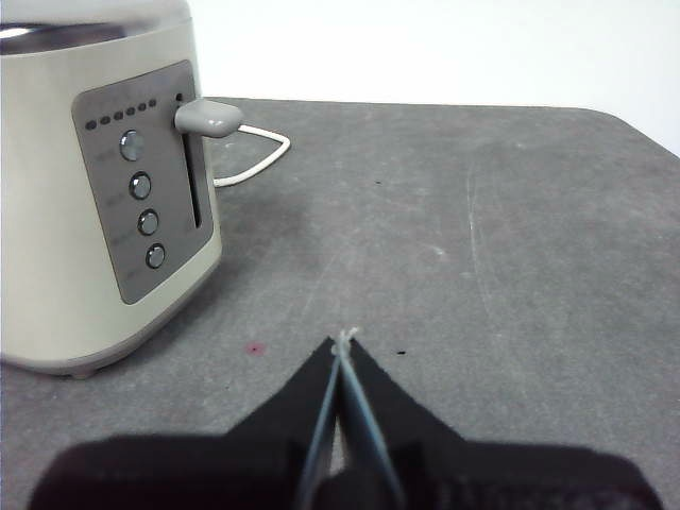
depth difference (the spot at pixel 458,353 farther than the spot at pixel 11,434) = 5.6cm
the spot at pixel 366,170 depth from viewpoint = 51.3cm
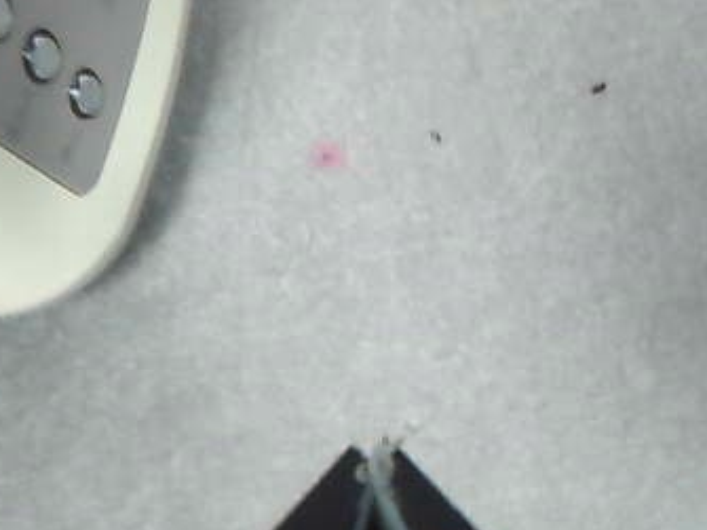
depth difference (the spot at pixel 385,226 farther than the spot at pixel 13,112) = 5.6cm
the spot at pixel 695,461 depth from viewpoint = 25.1cm
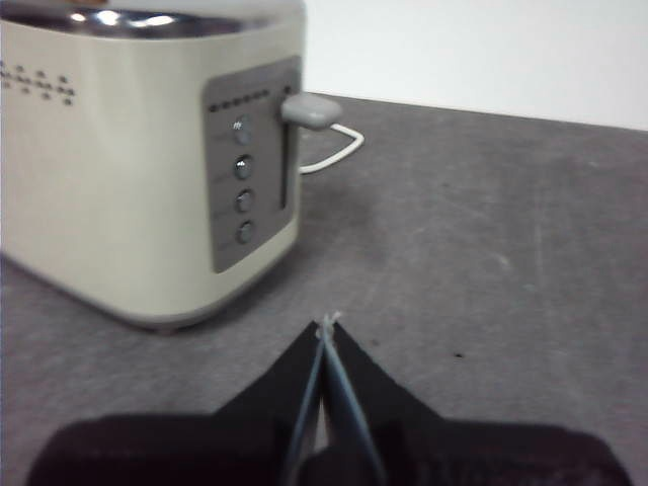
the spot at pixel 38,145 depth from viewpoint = 21.9cm
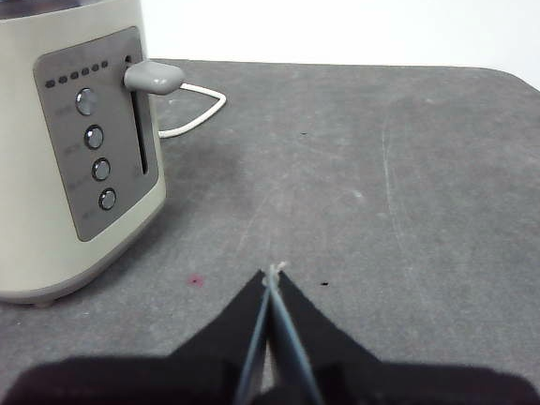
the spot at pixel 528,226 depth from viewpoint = 34.6cm
